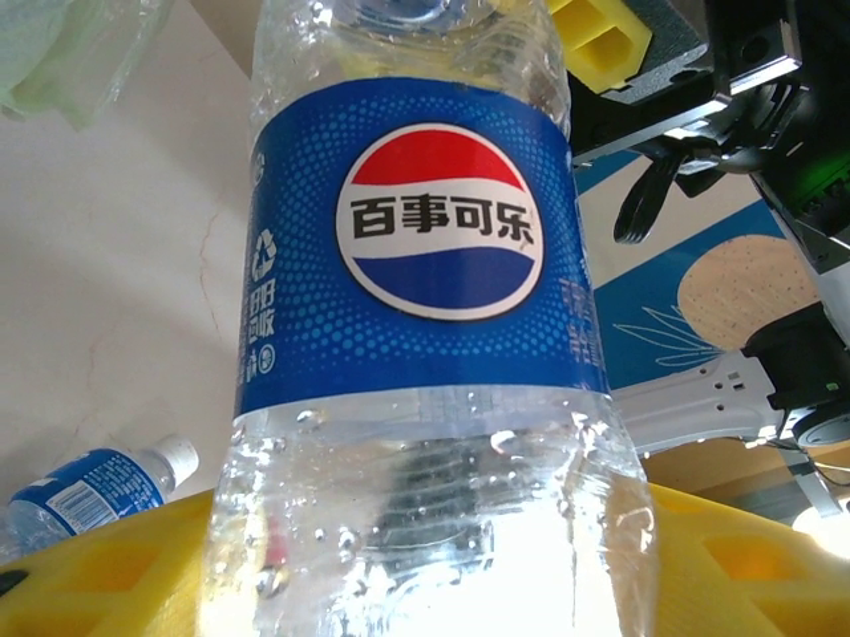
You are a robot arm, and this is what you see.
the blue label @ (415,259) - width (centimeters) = 5.2
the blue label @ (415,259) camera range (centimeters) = 6.8
